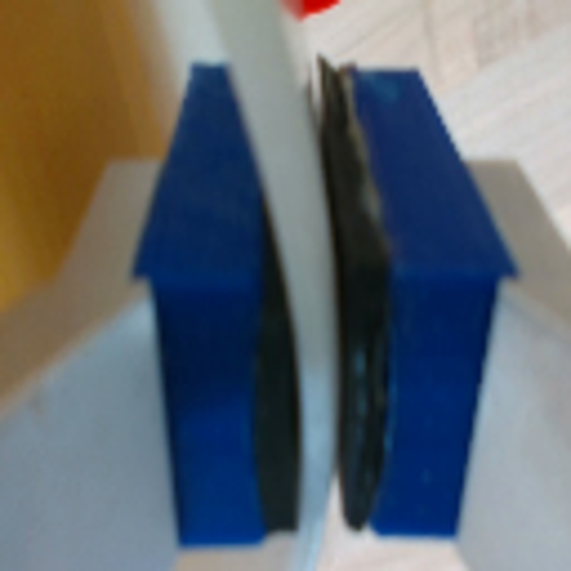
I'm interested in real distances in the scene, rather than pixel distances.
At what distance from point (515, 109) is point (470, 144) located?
26 millimetres

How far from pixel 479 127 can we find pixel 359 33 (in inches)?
3.01

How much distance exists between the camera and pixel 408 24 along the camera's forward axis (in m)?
0.292

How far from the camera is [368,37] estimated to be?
0.296 meters

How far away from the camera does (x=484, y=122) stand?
303 mm

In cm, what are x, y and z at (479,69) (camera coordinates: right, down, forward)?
(10.2, -8.5, 29.3)

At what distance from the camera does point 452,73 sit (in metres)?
0.295

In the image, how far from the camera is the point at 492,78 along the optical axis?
29.4 centimetres

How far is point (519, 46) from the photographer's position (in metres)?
0.288

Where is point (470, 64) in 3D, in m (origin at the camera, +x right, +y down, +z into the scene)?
(0.097, -0.087, 0.292)

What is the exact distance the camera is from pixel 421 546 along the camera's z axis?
408mm

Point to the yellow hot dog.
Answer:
(64, 136)

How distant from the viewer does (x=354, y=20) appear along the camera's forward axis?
0.966 feet
